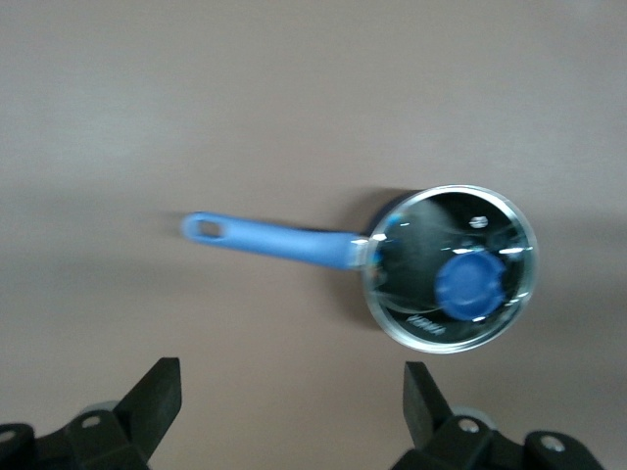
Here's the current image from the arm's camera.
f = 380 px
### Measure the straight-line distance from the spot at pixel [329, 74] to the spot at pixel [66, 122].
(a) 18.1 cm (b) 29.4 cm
b

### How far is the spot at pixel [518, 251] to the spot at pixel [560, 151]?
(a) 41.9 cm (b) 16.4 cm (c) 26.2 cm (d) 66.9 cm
b

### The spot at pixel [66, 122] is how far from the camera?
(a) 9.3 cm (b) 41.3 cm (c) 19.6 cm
b

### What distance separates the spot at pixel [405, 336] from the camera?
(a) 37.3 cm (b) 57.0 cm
a

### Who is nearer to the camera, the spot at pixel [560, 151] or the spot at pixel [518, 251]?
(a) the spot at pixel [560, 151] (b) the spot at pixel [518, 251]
b

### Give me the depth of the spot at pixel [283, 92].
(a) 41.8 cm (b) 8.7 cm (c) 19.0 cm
a

